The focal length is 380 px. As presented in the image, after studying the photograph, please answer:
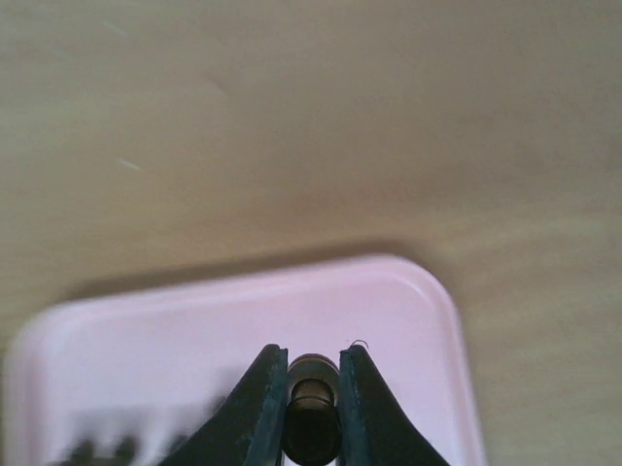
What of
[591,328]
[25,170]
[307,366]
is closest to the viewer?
[307,366]

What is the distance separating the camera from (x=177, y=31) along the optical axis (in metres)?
0.222

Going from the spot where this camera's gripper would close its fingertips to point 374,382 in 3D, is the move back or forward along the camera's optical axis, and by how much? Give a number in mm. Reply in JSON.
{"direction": "back", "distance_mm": 25}

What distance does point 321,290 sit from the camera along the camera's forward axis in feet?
0.644

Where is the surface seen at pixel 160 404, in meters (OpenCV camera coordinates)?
(-0.077, 0.088, 0.194)

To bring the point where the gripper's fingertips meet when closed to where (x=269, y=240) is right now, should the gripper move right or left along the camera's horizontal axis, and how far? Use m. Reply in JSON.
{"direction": "left", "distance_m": 0.023}

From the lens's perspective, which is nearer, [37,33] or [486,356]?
[486,356]

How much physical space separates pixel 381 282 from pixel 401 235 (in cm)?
2.7

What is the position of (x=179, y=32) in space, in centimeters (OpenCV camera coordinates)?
(-7.8, -11.8, 22.2)

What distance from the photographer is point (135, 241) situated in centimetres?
20.8

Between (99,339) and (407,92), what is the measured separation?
0.699 feet

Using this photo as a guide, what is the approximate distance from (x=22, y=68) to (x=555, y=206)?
312 mm

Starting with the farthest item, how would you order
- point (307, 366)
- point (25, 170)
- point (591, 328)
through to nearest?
point (25, 170) > point (591, 328) > point (307, 366)

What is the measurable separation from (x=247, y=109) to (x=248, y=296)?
104mm

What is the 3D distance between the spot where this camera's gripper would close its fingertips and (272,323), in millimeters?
103

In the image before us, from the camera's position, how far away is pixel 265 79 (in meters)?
0.216

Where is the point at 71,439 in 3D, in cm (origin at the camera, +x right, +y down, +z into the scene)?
(-12.4, 10.7, 19.4)

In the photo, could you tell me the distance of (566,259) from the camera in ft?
0.638

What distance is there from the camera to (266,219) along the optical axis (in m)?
0.206

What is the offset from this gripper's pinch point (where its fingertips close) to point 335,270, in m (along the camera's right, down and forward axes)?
(0.011, -0.015, 0.094)

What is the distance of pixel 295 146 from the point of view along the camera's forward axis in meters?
0.210

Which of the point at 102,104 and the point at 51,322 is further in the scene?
the point at 102,104

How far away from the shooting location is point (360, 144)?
0.683 feet

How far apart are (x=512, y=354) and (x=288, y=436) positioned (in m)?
0.160

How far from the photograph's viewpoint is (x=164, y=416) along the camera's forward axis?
193mm

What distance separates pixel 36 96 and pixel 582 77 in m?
0.311

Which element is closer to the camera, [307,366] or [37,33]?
[307,366]
